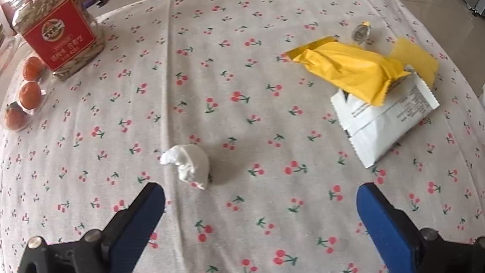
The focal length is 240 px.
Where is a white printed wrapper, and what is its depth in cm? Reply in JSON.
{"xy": [384, 116], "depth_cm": 18.4}
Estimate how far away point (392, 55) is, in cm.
21.8
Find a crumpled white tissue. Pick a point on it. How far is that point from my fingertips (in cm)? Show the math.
Where the fingertips would meet: at (259, 181), depth ≈ 13.1 cm
Crumpled white tissue: at (187, 164), depth ≈ 16.9 cm
Forward = object depth - fingertip depth = 16.9 - 13.1 = 3.8 cm
Right of the fingertips ≈ -5.3 cm
Down from the fingertips ≈ -0.1 cm
Distance = √(forward² + right² + down²) = √(3.8² + (-5.3)² + (-0.1)²) = 6.5 cm
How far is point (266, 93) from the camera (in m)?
0.232
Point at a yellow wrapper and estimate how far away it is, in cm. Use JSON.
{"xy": [350, 69], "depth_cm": 19.4}
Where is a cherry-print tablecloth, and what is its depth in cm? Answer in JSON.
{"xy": [254, 262], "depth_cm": 15.8}
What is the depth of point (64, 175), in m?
0.181
